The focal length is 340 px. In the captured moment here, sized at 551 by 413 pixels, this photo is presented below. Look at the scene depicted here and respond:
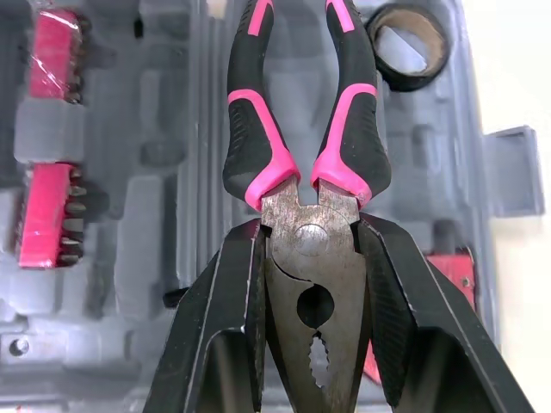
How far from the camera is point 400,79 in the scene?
0.503 feet

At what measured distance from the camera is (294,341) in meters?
0.080

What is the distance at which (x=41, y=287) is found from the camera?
15.1cm

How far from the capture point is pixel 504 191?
0.142 m

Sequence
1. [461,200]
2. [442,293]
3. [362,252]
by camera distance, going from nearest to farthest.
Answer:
[442,293] → [362,252] → [461,200]

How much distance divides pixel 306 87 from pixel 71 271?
5.41 inches

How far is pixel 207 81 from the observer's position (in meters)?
0.154

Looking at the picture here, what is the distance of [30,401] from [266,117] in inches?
6.09

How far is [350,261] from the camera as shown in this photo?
83 mm

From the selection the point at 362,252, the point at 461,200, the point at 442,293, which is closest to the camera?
the point at 442,293

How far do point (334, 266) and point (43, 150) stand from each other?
148 mm

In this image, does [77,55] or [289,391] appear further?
[77,55]

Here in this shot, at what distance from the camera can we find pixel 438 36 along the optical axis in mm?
153

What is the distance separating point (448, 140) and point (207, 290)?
13.3 cm

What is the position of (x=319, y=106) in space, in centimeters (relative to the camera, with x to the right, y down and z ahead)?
(2.0, -4.7, 15.7)

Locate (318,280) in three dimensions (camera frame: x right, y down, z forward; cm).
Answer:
(1.0, 1.8, 8.3)

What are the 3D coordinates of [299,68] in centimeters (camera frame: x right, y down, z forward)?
(1.1, -6.6, 15.9)

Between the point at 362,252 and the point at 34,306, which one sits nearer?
the point at 362,252

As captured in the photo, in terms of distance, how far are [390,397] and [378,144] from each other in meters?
0.062

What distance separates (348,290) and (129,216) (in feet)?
0.361

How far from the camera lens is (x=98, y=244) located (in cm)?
15.3

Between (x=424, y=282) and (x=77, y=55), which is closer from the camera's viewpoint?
(x=424, y=282)

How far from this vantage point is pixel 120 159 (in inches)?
6.25
